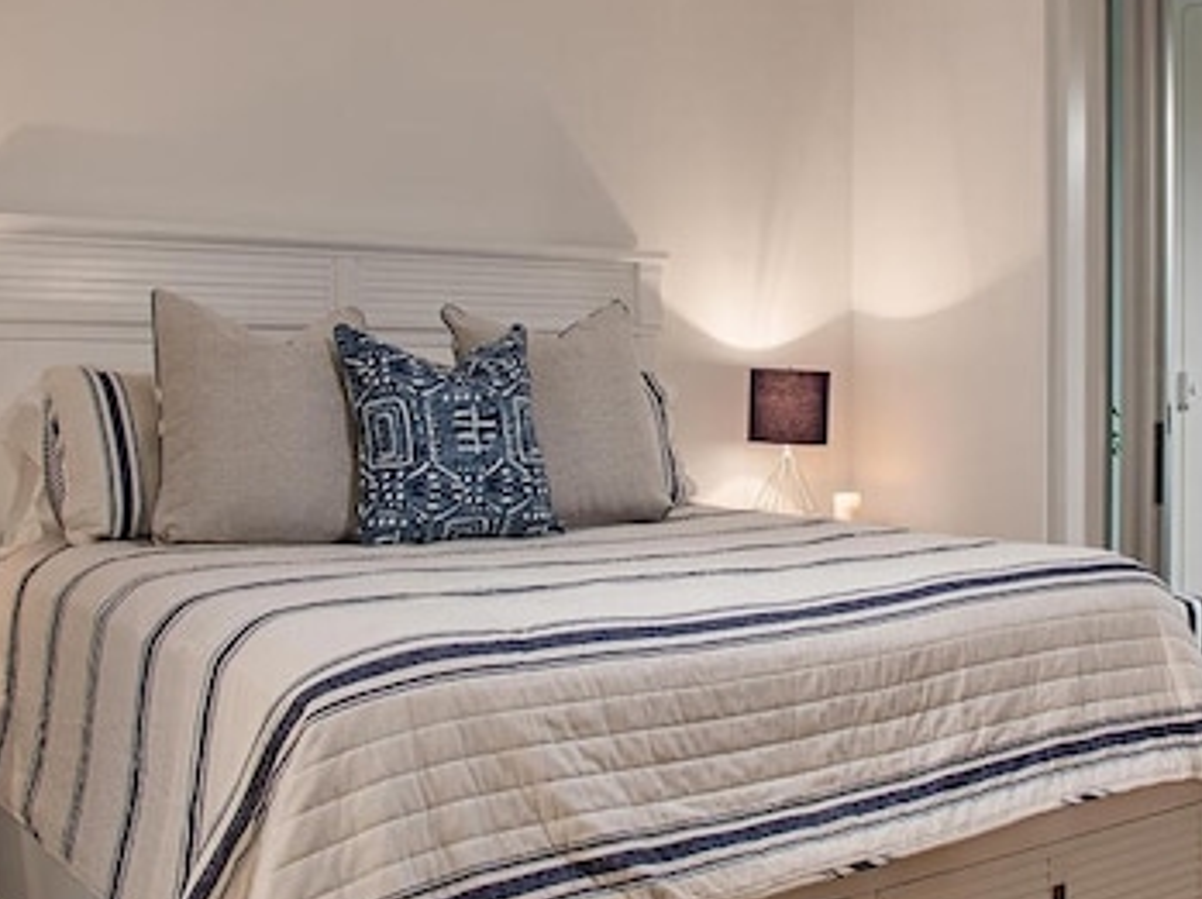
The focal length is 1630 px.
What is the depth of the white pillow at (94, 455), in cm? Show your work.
Opposite edges: (94, 367), (94, 542)
Physical span ≈ 36.0 cm
Span in the image = 542 - 367 = 175 px
Distance from the camera = focal length · physical span / span in the image = 1630 · 36.0 / 175 = 335.3 cm
